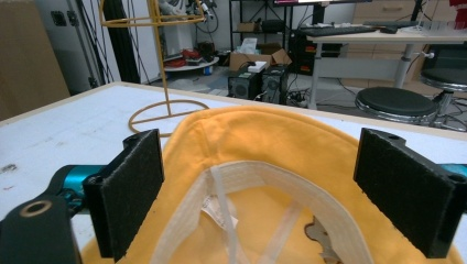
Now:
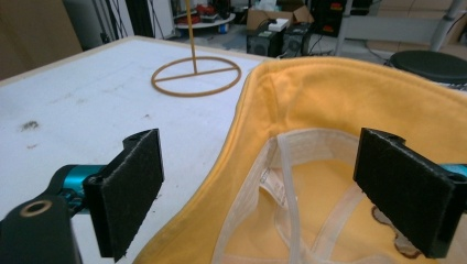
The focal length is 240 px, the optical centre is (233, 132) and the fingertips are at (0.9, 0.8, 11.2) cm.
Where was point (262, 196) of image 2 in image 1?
[206, 219]
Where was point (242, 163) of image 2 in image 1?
[176, 189]
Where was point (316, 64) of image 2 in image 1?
[239, 111]
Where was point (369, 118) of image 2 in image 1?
[283, 150]
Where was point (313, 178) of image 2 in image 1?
[252, 203]
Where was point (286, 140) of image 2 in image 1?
[219, 170]
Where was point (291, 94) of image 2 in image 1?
[219, 134]
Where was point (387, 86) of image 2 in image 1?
[292, 126]
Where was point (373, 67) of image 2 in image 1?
[282, 112]
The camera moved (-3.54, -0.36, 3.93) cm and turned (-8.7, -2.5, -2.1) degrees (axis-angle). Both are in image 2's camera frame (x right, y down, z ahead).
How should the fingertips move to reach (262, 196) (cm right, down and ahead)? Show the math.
Match in image 1: (206, 219)
Lens distortion: small
With the camera's turn undone = (206, 219) rotated by (8.7, 2.5, 2.1) degrees = (215, 179)
Parallax in x = 215 − 262 = -47 px
Pixels from centre = 215 − 233 = -18 px
Depth = (focal length × move right − pixels from centre × move ahead) ÷ parallax = (240 × (-3.54) − (-18) × 3.93) ÷ (-47) = (-849.6 − (-70.74)) ÷ (-47) = -778.86 ÷ (-47) = 16.6 cm
Right of the camera = (x − centre x) × depth ÷ focal length = (262 − 233) × 16.6 ÷ 240 = 2.0 cm
Down from the camera = (y − centre y) × depth ÷ focal length = (196 − 132) × 16.6 ÷ 240 = 4.4 cm
Offset = (right, down, depth) − fingertips = (2.0, 4.4, 16.6) − (0.9, 0.8, 11.2) = (1.1, 3.6, 5.4) cm
Between the fingers? no
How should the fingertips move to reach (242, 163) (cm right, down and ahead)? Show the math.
Match in image 1: (176, 189)
Lens distortion: small
With the camera's turn undone = (176, 189) rotated by (8.7, 2.5, 2.1) degrees = (187, 149)
Parallax in x = 187 − 242 = -55 px
Pixels from centre = 187 − 233 = -46 px
Depth = (focal length × move right − pixels from centre × move ahead) ÷ parallax = (240 × (-3.54) − (-46) × 3.93) ÷ (-55) = (-849.6 − (-180.78)) ÷ (-55) = -668.82 ÷ (-55) = 12.2 cm
Right of the camera = (x − centre x) × depth ÷ focal length = (242 − 233) × 12.2 ÷ 240 = 0.5 cm
Down from the camera = (y − centre y) × depth ÷ focal length = (163 − 132) × 12.2 ÷ 240 = 1.6 cm
Offset = (right, down, depth) − fingertips = (0.5, 1.6, 12.2) − (0.9, 0.8, 11.2) = (-0.4, 0.8, 1.0) cm
Between the fingers? maybe
